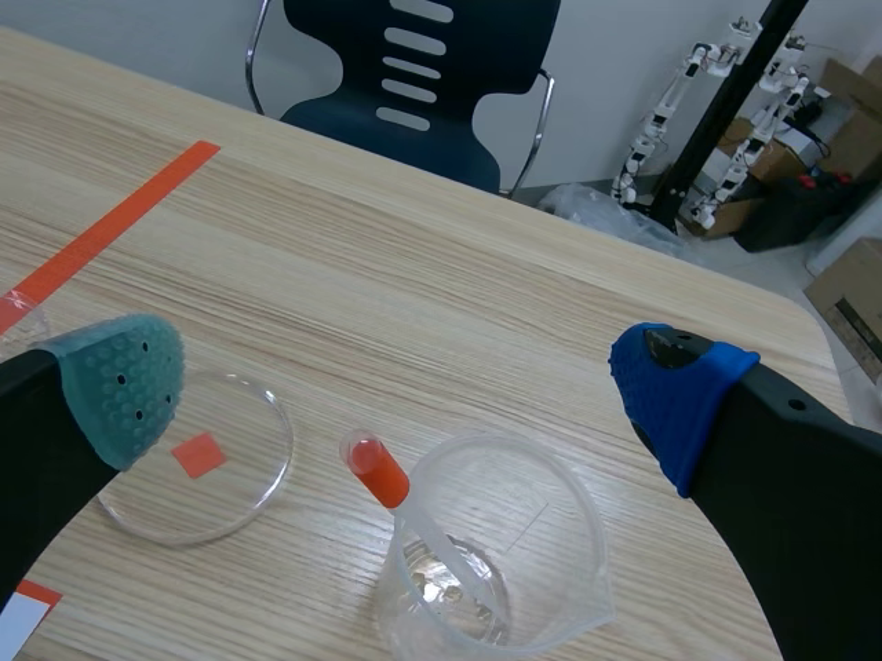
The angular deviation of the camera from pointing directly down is 41 deg.
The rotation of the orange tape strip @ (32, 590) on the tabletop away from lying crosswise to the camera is 19 deg.
